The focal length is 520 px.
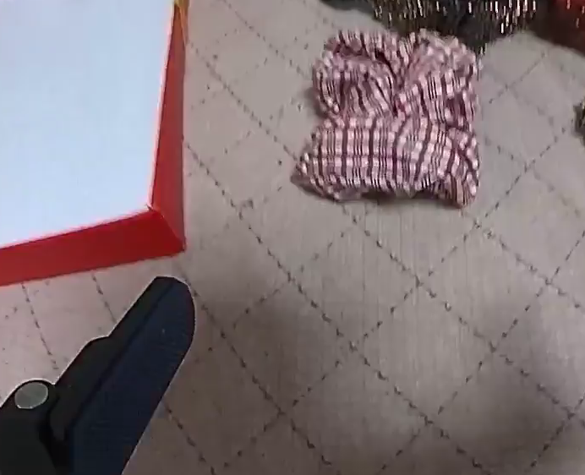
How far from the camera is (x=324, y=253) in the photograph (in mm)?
209

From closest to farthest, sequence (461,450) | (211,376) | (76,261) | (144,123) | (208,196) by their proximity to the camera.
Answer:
(461,450), (211,376), (76,261), (208,196), (144,123)

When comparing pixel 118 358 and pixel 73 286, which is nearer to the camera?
pixel 118 358

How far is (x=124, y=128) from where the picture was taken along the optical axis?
0.26 metres

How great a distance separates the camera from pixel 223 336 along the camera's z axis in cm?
19.5

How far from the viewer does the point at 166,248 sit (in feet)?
0.70

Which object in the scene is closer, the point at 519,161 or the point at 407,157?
the point at 407,157

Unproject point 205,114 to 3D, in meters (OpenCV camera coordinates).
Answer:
(-0.046, -0.062, 0.264)

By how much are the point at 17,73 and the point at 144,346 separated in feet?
0.91

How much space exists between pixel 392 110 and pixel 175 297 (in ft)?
0.44

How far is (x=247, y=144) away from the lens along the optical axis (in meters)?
0.25

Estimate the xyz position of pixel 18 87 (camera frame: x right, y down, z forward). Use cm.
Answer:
(-17.9, -8.2, 29.0)

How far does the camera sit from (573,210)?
20.0cm

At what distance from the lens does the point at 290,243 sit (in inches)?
8.41

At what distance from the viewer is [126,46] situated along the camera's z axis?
0.29 m

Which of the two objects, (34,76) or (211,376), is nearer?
(211,376)

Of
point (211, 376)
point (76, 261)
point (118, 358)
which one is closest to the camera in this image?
point (118, 358)

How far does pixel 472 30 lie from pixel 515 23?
28mm

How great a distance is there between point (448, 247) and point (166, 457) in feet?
0.45

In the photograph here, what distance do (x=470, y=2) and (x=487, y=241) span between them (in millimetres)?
129

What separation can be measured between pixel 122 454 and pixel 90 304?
13.5cm

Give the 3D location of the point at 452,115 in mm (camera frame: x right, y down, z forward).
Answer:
(68, -52, 211)

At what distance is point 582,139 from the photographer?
0.22 metres
